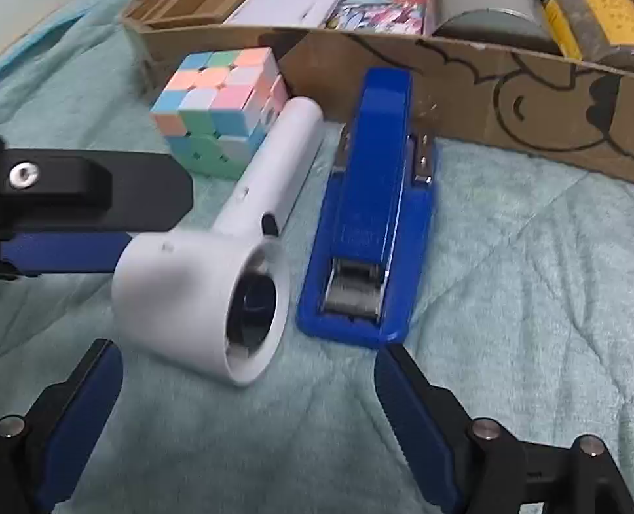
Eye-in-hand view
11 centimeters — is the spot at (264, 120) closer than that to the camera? No.
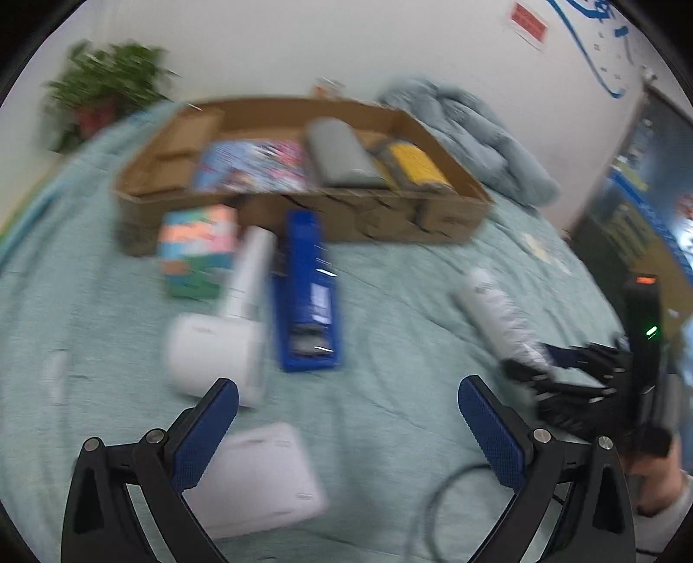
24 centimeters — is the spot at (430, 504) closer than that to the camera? Yes.
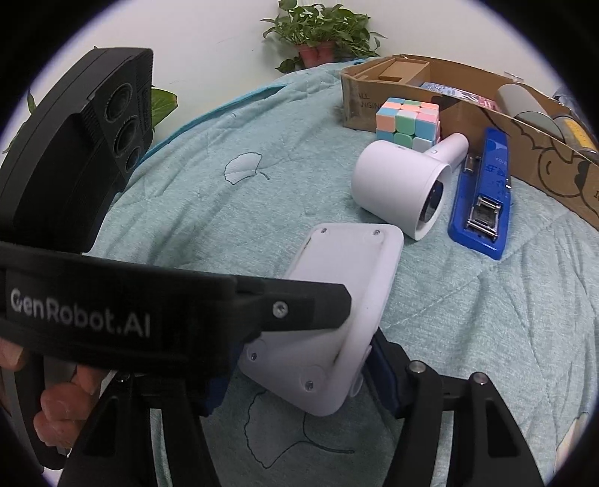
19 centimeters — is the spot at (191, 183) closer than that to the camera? No.
